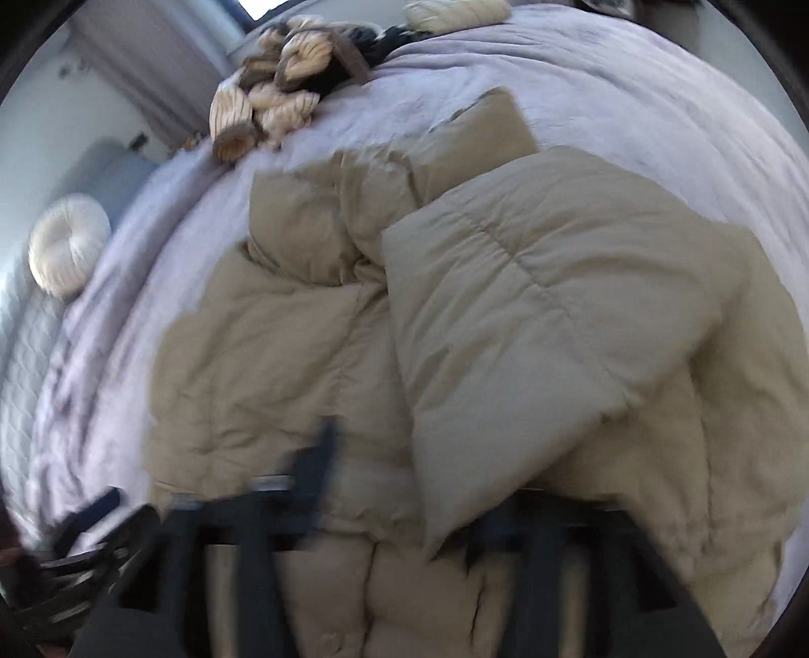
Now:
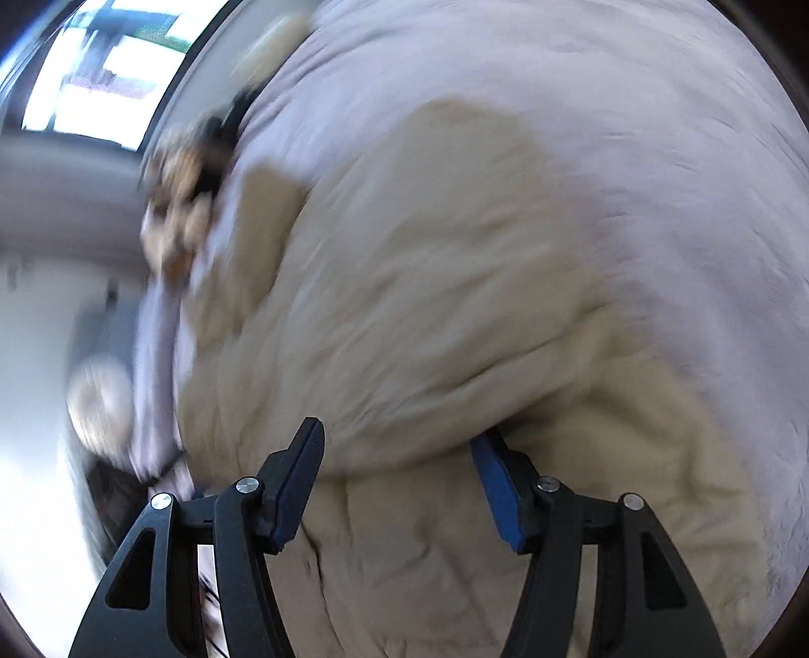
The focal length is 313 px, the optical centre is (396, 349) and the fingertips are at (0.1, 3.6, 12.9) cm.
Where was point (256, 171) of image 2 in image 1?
[505, 96]
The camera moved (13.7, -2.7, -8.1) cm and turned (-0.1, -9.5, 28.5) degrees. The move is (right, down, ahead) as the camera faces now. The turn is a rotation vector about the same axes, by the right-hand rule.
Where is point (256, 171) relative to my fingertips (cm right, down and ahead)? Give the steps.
Match in image 1: (505, 96)
Lens distortion: too large to triangulate
Estimated depth ≈ 22.8 cm
Right of the camera ≈ -12.6 cm
Down from the camera ≈ -16.1 cm
Offset = (right, down, depth) - fingertips = (-12.6, -16.1, 22.8) - (0.1, 3.6, 12.9) = (-12.7, -19.7, 9.9) cm
Would the fingertips close on that exact spot? no
